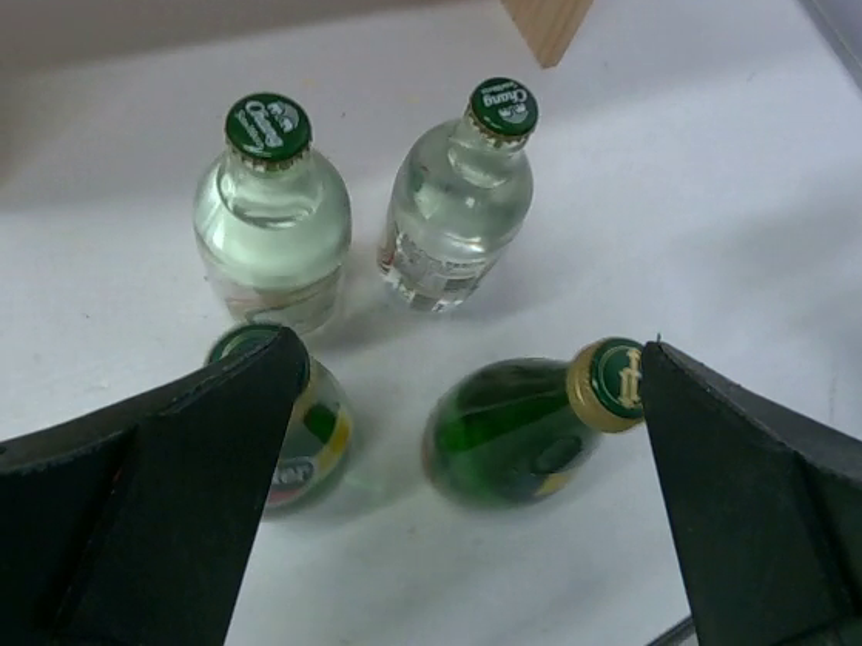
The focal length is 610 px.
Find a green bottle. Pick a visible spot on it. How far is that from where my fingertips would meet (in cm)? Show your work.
Where the fingertips would meet: at (467, 351), depth ≈ 14.9 cm
Green bottle: at (515, 429), depth ≈ 22.2 cm
Ahead = object depth − fingertip depth = 22.2 − 14.9 = 7.3 cm
Right of the fingertips ≈ 1.5 cm
Down from the fingertips ≈ 3.7 cm
Total distance = √(ahead² + right² + down²) = √(7.3² + 1.5² + 3.7²) = 8.3 cm
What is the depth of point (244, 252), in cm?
23.1
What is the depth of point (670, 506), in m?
0.126
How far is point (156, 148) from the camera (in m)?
0.355
